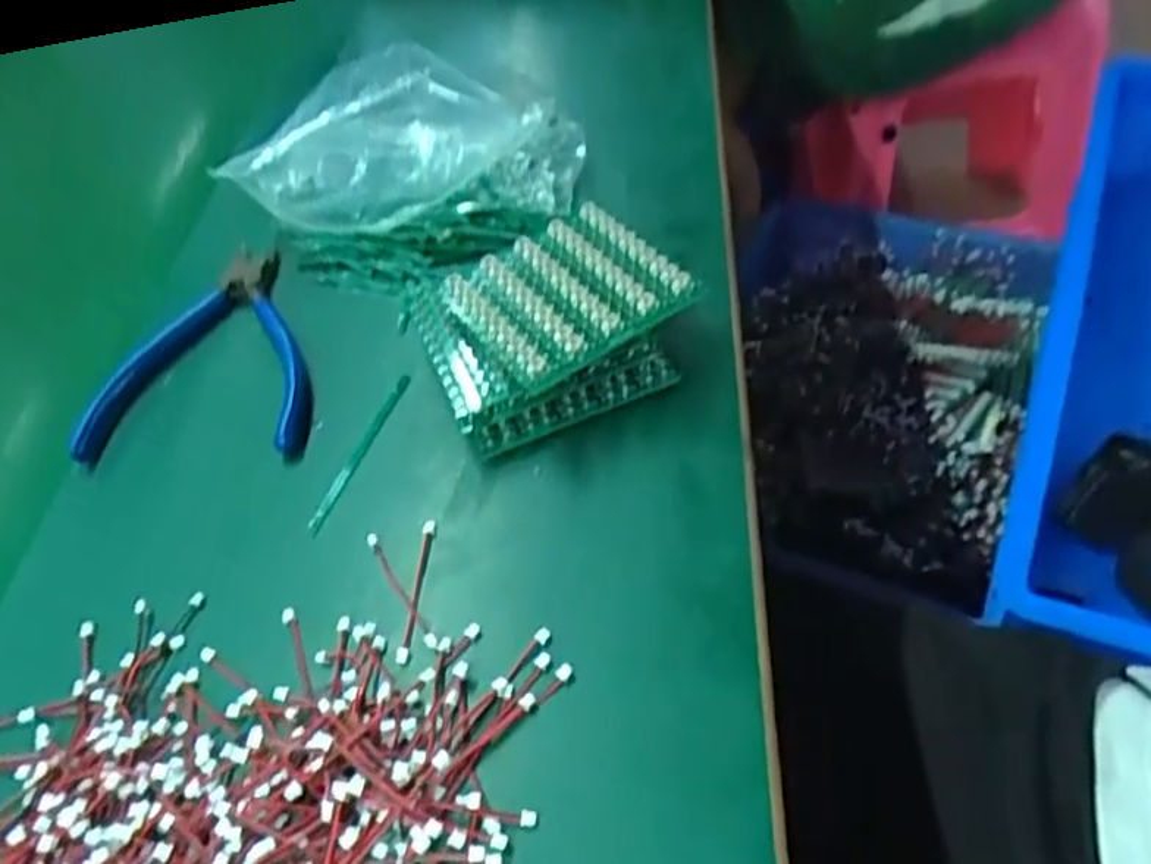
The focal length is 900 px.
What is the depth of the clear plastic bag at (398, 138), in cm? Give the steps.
Endpoints: (211, 171), (581, 133)
True size ≈ 19.1 cm
Size in the image = √((581 - 211)² + (171 - 133)²) = 372 px
Distance = focal length × true size / size in the image = 900 × 19.1 / 372 = 46.2 cm
